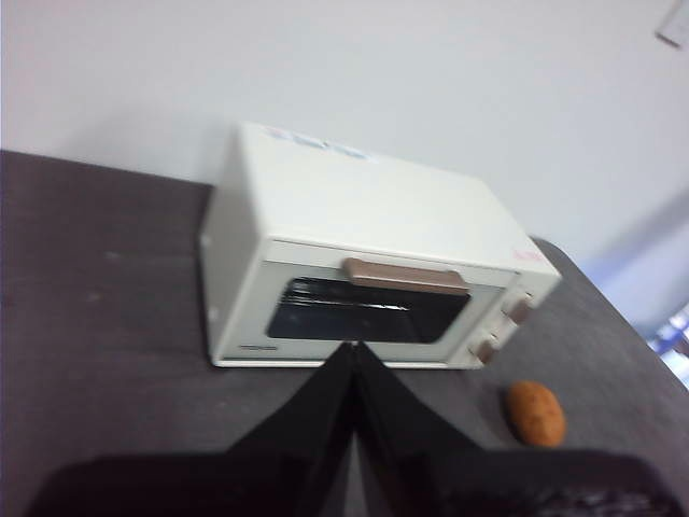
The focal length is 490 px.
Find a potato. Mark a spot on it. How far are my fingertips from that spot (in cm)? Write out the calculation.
Where the fingertips would meet: at (356, 376), depth: about 12.3 cm
Potato: at (536, 413), depth: about 60.3 cm
Forward = object depth - fingertip depth = 60.3 - 12.3 = 48.0 cm
Right of the fingertips: about 22.5 cm
Down from the fingertips: about 15.9 cm
Straight-line distance = sqrt(forward^2 + right^2 + down^2) = sqrt(48.0^2 + 22.5^2 + 15.9^2) = 55.3 cm
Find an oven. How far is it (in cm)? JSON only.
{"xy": [367, 275], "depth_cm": 43.1}
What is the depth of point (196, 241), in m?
0.67
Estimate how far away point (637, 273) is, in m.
1.46
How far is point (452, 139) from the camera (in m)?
0.88
